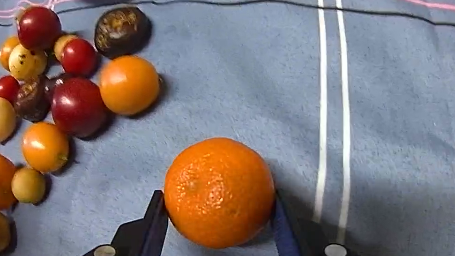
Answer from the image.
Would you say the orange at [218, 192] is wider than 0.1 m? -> nope
